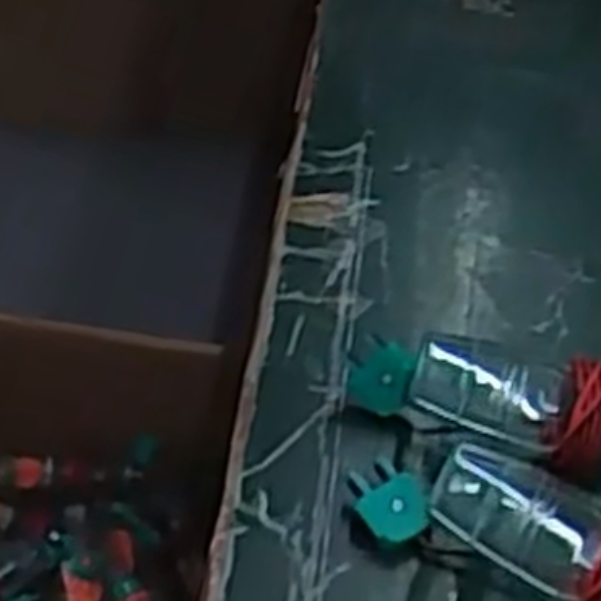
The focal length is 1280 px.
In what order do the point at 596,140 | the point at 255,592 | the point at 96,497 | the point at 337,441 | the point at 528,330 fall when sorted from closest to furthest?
the point at 255,592, the point at 337,441, the point at 528,330, the point at 596,140, the point at 96,497

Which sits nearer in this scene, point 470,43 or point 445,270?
point 445,270

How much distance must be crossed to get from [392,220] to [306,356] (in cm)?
7.9

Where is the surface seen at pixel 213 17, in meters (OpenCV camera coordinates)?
(-0.112, -0.364, 1.618)

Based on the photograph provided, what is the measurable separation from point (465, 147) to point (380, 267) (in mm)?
79

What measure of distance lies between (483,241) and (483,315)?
3.5 centimetres

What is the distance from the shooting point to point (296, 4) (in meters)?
1.54

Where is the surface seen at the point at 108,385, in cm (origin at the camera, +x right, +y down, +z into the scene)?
(-14.1, 6.2, 94.5)

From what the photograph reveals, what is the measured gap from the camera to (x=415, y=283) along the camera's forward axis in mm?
480

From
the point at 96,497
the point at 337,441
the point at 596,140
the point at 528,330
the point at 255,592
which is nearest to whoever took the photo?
the point at 255,592

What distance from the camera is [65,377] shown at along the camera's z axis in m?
0.95

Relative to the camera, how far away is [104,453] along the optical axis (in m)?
0.98

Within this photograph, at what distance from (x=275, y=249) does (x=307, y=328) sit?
4.2 centimetres

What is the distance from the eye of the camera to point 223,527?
0.40 m

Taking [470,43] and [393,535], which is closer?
[393,535]

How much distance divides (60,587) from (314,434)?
0.49 m

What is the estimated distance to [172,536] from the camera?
3.223 feet

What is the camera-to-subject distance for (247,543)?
1.306 feet

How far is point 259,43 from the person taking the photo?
165.4 cm

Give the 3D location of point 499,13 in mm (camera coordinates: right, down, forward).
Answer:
(96, -138, 610)

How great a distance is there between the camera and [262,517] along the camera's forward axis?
40.6 cm

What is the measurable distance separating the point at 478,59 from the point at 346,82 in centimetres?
6.3
